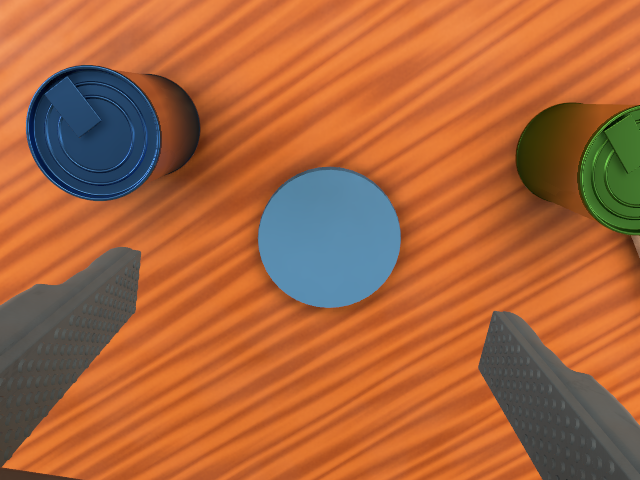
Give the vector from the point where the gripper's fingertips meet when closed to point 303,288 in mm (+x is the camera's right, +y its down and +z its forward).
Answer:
(-8, 5, 151)

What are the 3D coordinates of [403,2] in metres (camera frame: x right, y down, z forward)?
(0.049, -0.138, 0.327)

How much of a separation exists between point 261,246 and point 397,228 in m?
0.085

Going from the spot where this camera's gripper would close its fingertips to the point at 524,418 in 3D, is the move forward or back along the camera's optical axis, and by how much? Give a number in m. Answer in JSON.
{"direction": "back", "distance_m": 0.040}

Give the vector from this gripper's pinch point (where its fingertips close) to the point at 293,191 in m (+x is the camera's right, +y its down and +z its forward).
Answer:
(-0.014, -0.056, 0.136)

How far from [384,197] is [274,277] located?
8.5 centimetres

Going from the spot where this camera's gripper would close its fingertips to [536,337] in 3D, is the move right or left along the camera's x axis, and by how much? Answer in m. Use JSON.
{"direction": "right", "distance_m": 0.074}

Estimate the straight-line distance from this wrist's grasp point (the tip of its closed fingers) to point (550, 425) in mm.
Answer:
88

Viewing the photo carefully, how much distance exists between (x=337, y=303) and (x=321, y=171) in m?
0.085

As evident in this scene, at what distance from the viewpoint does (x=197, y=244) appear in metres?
0.362

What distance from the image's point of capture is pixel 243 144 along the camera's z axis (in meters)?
0.347

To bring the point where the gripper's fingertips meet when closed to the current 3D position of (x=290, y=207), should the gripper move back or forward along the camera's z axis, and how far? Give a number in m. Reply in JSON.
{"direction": "forward", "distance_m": 0.138}

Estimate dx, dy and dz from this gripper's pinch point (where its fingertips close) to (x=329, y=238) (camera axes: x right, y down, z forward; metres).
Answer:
(0.008, -0.027, 0.143)

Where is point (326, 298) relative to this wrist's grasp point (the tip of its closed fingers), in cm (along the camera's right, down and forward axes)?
(0.6, 1.1, 15.3)

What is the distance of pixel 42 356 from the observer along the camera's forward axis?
13.1cm

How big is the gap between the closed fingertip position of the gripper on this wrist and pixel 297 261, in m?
0.148

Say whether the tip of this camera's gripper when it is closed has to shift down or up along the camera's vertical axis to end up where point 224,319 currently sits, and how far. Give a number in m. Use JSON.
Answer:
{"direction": "down", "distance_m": 0.027}

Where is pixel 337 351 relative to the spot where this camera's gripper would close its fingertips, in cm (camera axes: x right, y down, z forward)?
(1.4, 5.0, 17.4)

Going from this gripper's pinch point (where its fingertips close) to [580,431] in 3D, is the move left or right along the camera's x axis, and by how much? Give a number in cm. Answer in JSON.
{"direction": "right", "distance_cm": 6.5}

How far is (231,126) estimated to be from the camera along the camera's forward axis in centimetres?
34.4
